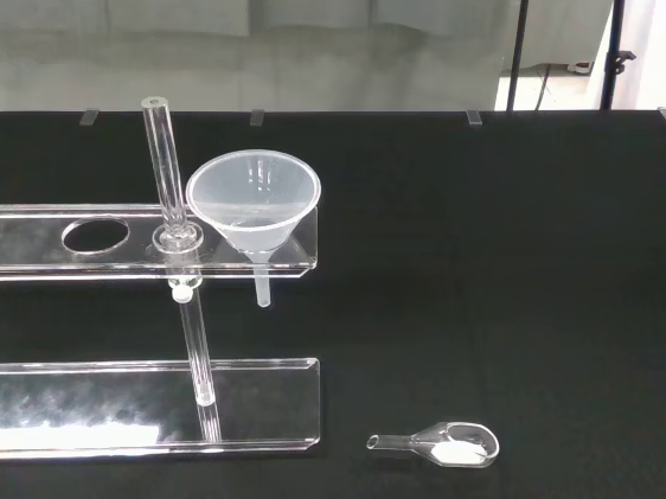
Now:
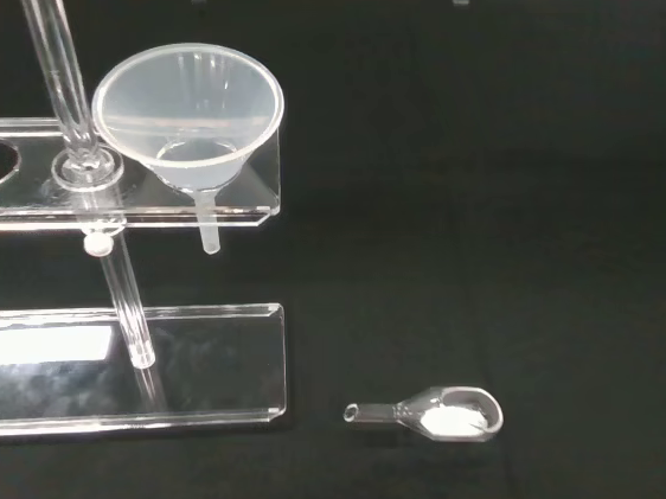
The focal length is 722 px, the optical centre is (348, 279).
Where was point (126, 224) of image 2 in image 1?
[202, 277]
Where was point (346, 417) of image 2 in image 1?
[369, 446]
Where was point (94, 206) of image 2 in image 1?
[180, 263]
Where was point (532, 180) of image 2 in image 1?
[532, 264]
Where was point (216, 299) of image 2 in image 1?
[265, 355]
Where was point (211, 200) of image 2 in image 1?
[265, 261]
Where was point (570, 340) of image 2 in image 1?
[560, 391]
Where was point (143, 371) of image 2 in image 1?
[205, 408]
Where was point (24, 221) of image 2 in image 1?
[132, 272]
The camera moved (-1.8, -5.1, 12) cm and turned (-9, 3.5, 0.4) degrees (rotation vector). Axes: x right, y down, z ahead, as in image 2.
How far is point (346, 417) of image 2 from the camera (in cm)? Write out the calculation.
Same point in image 1: (369, 446)
Lens distortion: small
With the camera's turn undone = (369, 446) rotated by (9, -3.5, -0.4) degrees = (326, 330)
Shift in y = 330 - 417 = -87 px
Pixels from centre = 330 - 279 = 51 px
Depth = (focal length · move down - pixels from centre · move ahead) / shift = (722 · (-5.1) - 51 · 12) / (-87) = (-3682.2 - 612) / (-87) = -4294.2 / (-87) = 49.4 cm
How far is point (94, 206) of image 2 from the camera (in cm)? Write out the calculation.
Same point in image 1: (180, 263)
Lens distortion: small
With the camera's turn undone = (180, 263) rotated by (9, -3.5, -0.4) degrees = (129, 148)
Shift in y = 148 - 206 = -58 px
Pixels from centre = 148 - 279 = -131 px
Depth = (focal length · move down - pixels from centre · move ahead) / shift = (722 · (-5.1) - (-131) · 12) / (-58) = (-3682.2 - (-1572)) / (-58) = -2110.2 / (-58) = 36.4 cm
